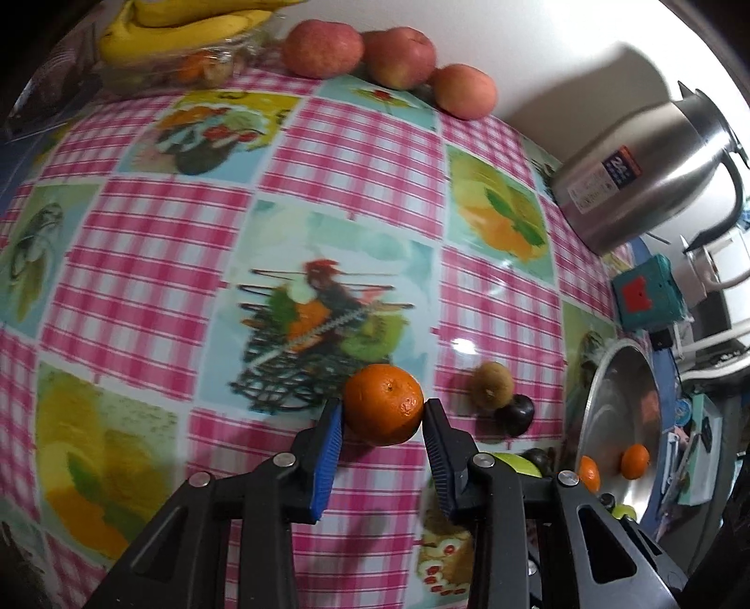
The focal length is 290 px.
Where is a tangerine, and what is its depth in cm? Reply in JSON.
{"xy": [384, 400], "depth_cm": 11.6}
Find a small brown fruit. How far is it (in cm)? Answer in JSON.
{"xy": [491, 383], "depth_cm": 14.7}
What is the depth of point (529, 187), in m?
0.25
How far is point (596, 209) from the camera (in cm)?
23.1
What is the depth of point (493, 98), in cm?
21.6
